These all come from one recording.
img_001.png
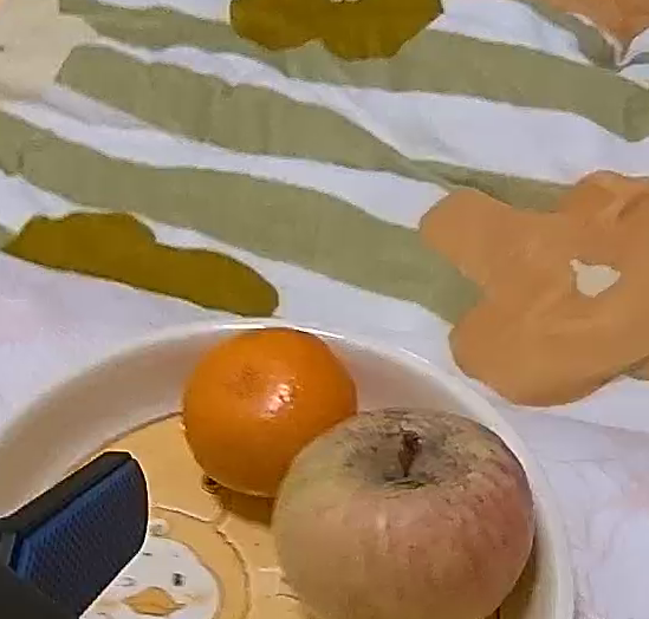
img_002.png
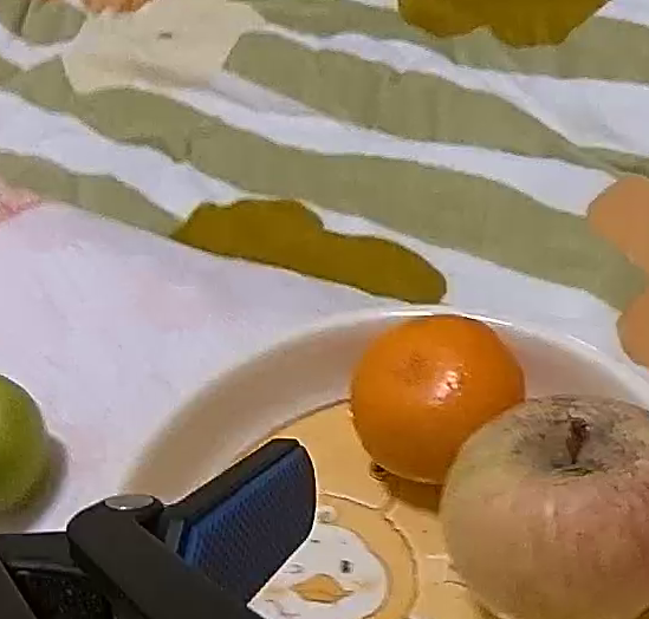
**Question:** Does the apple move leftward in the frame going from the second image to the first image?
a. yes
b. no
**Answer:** a.

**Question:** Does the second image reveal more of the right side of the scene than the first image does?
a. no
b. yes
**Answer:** a.

